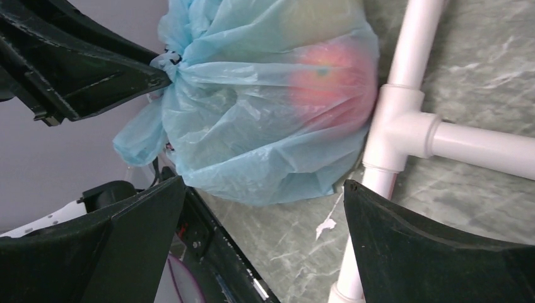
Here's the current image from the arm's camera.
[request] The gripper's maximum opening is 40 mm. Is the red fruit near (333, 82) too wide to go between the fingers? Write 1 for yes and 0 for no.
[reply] 1
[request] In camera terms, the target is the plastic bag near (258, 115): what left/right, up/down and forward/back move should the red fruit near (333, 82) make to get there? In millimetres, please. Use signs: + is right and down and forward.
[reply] (-57, 24, 10)
